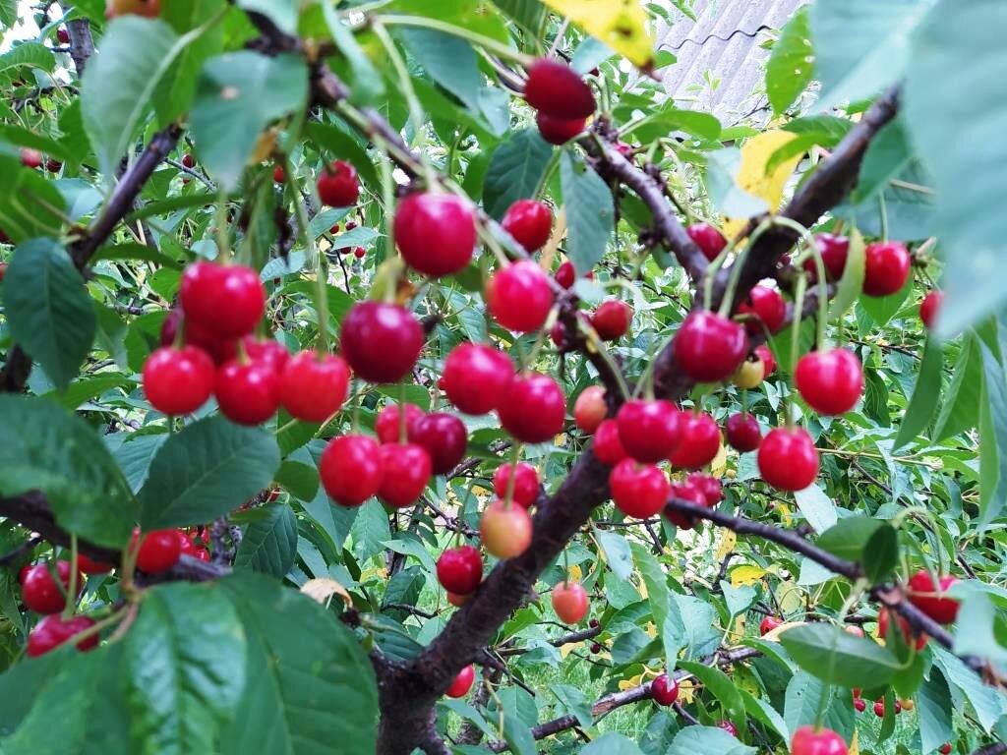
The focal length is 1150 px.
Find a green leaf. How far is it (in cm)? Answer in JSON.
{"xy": [207, 473], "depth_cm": 31.9}
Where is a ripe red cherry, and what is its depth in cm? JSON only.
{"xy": [435, 233], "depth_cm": 25.0}
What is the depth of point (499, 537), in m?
0.32
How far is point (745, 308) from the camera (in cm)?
31.9
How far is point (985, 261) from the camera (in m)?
0.18
